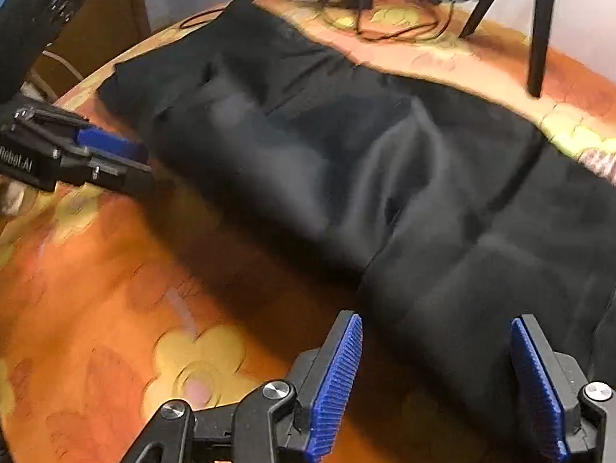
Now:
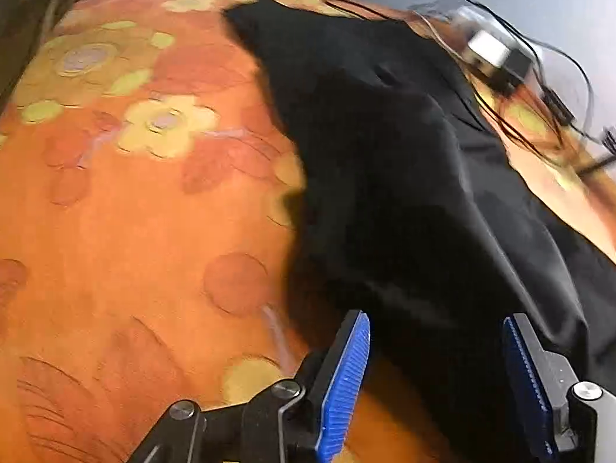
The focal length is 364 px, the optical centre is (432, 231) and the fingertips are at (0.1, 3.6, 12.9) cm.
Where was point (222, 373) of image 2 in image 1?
[153, 355]
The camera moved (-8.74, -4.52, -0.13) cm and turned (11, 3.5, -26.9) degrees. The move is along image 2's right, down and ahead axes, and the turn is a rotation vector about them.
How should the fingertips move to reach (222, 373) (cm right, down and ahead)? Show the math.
Same point in image 1: (153, 355)
Lens distortion: too large to triangulate
Depth ≈ 12.4 cm
Right of the camera ≈ -8.7 cm
Down from the camera ≈ 5.9 cm
From the fingertips = (right, down, depth) − fingertips = (-8.7, 5.9, 12.4) − (0.1, 3.6, 12.9) = (-8.8, 2.3, -0.5) cm
Between the fingers? no
